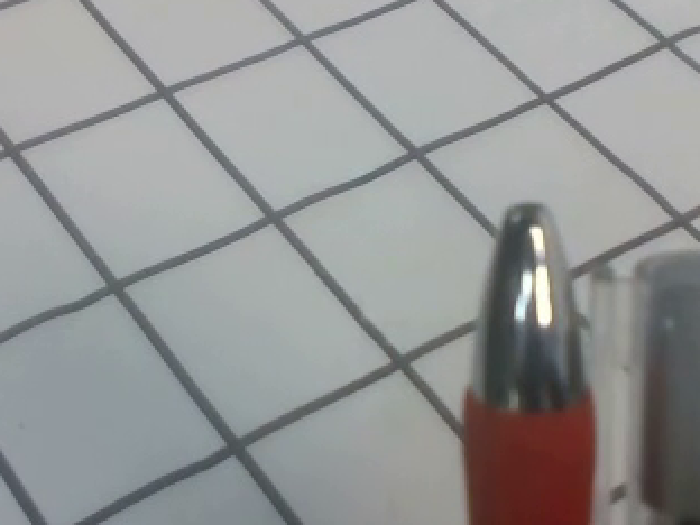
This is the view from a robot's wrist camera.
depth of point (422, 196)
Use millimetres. 310 millimetres
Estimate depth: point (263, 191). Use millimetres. 308 millimetres
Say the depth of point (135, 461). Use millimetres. 256 millimetres
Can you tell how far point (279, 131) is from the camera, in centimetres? 32.1 centimetres
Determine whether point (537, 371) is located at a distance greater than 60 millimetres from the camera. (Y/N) Y
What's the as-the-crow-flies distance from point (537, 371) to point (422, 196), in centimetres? 19.6 centimetres
